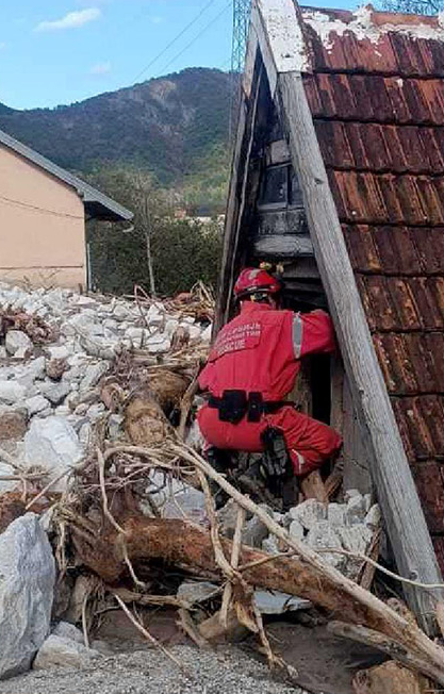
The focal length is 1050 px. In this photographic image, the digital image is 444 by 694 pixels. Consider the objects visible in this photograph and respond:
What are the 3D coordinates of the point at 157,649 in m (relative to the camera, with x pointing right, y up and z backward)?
(-0.32, -1.52, -5.27)

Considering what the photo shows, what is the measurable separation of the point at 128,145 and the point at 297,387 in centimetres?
6084

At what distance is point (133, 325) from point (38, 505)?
859cm

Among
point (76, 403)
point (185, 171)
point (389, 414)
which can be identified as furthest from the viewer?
point (185, 171)

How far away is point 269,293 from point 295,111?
4.72ft

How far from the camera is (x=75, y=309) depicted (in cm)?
1689

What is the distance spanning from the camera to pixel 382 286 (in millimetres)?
5345

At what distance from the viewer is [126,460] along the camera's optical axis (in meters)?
6.13

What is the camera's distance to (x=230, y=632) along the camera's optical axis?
17.4 ft

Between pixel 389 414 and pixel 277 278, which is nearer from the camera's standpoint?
pixel 389 414

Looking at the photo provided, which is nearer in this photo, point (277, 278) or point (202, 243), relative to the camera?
point (277, 278)

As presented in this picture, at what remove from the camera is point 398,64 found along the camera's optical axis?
256 inches

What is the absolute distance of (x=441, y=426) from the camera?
4823mm

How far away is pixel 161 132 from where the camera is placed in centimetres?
7105

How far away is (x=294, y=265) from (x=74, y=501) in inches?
116

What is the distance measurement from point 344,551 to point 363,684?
619mm

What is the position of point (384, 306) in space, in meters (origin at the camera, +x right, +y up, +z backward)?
(0.82, 0.21, -5.25)

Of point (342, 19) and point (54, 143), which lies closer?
point (342, 19)

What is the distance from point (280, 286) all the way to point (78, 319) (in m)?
7.89

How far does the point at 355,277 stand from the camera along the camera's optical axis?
536 centimetres

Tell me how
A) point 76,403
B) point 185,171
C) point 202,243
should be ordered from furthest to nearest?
1. point 185,171
2. point 202,243
3. point 76,403

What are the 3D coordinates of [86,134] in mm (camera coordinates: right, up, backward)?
(-8758, 13929, -70526)

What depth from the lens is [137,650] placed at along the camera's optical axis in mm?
5280
